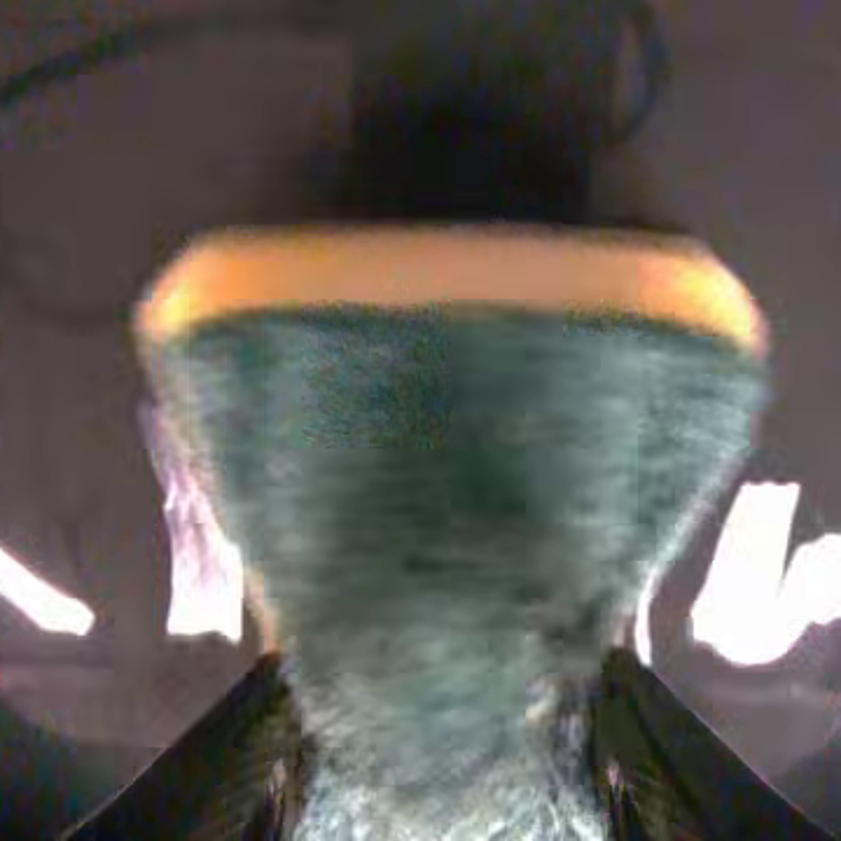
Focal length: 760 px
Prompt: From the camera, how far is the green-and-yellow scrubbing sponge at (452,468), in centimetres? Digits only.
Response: 6.8

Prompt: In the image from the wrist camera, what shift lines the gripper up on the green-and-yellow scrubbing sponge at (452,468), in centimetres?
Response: 0.1 to the right, then 3.9 up

